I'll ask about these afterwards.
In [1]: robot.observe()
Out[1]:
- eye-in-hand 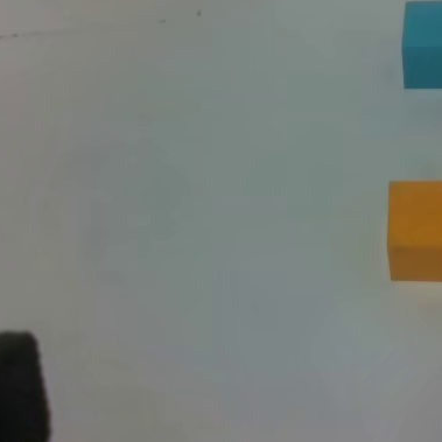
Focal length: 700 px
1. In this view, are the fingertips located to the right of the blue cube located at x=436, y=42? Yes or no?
no
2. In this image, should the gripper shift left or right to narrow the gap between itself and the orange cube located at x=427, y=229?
right
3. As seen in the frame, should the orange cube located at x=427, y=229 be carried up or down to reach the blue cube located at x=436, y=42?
up
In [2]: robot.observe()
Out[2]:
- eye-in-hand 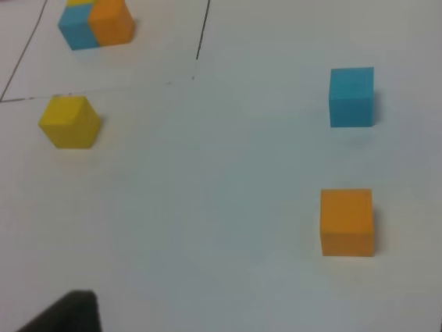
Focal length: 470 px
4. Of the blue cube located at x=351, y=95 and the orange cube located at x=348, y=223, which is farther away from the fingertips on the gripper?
the blue cube
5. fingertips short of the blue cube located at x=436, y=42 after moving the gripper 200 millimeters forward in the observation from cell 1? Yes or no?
yes
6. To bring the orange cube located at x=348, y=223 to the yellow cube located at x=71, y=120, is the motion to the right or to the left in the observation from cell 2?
left
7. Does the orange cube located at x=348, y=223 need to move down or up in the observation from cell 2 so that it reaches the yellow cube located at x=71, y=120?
up
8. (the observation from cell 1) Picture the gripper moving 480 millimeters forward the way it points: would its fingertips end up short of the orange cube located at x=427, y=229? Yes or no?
no
